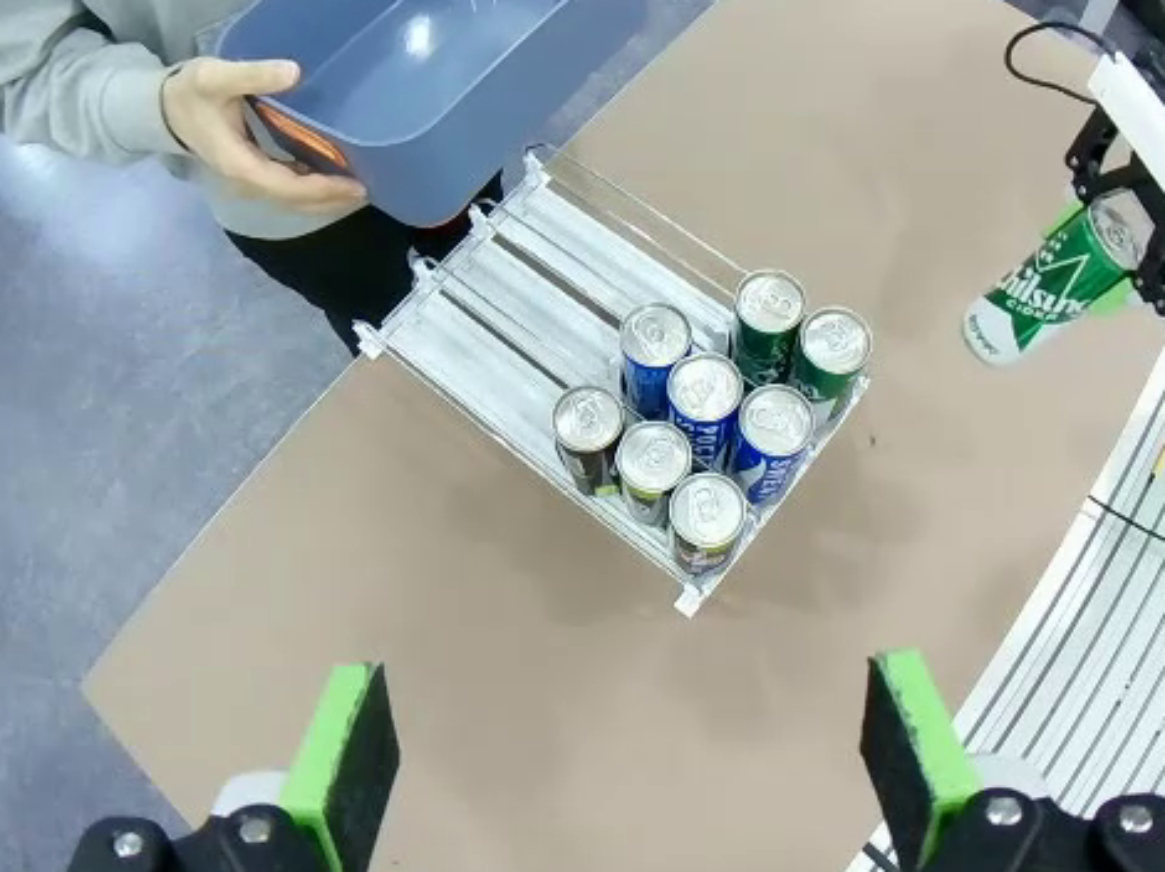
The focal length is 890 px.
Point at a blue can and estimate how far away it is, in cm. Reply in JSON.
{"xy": [707, 382], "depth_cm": 60.9}
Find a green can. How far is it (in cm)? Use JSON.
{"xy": [1086, 253], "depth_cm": 48.5}
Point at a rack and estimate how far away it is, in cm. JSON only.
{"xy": [509, 325], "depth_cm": 78.3}
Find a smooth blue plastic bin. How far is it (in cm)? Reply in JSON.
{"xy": [464, 6], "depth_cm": 67.2}
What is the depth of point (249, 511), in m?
0.734
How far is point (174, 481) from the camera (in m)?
1.680
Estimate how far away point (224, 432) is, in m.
1.719
